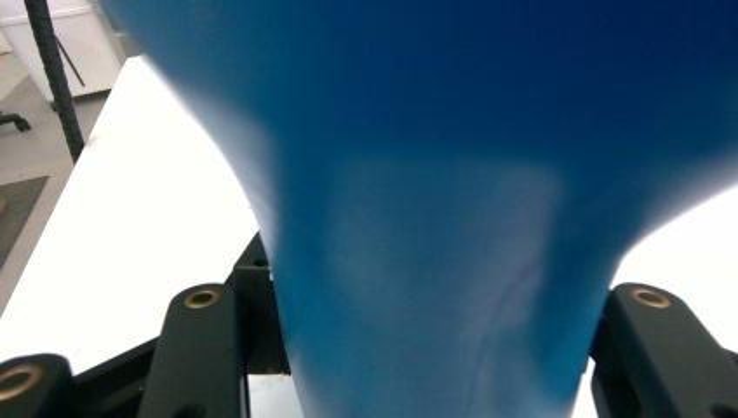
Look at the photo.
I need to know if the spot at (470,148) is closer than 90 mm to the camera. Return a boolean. true
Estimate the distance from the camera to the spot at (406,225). roughly 49 mm
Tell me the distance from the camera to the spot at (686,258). roughly 184 mm
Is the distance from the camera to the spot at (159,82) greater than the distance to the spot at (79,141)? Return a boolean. true
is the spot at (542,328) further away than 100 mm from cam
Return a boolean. false
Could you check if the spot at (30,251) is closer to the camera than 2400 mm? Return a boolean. true
